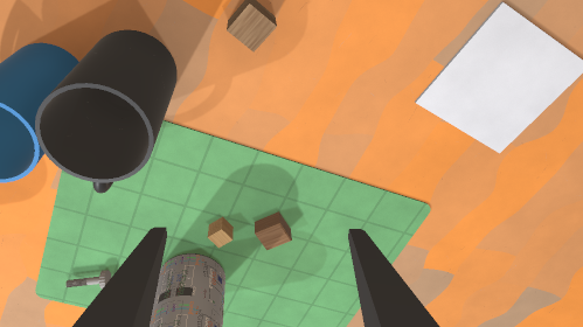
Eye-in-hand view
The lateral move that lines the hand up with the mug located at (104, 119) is 128 millimetres left.
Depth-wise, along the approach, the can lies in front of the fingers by 142 millimetres.
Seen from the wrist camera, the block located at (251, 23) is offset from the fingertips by 5 millimetres left.
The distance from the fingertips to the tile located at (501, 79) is 329 millimetres.
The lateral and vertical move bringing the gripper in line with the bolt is 183 millimetres left and 292 millimetres down.
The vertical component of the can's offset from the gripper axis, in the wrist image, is 260 millimetres down.
